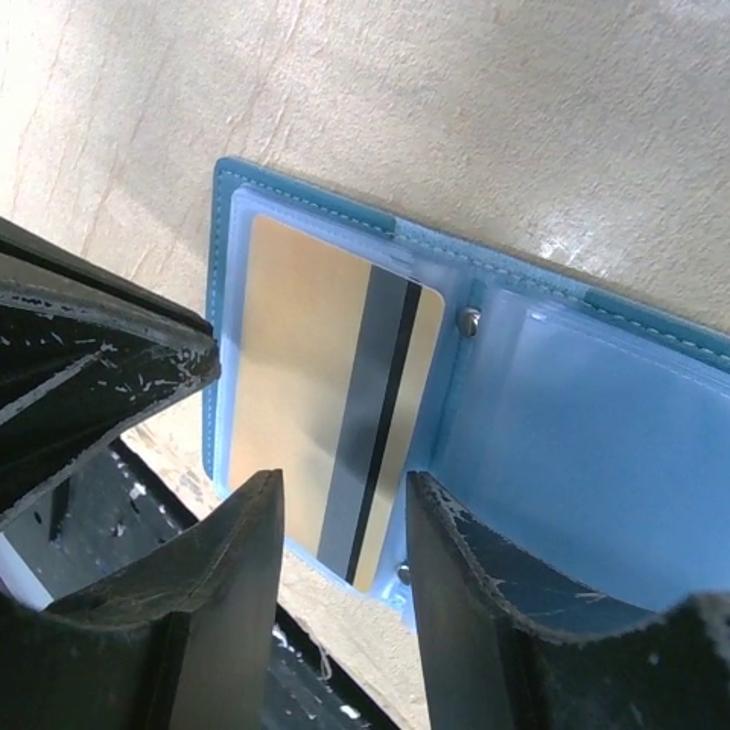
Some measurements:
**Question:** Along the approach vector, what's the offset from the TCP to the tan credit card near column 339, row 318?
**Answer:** 3.2 cm forward.

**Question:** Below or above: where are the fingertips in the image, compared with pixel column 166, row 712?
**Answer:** The fingertips appear above pixel column 166, row 712 in the image.

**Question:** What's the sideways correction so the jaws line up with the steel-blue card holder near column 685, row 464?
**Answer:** 6.2 cm to the right, approximately.

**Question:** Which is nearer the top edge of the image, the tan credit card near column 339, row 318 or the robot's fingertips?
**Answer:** The tan credit card near column 339, row 318 is closer to the top edge than the robot's fingertips.

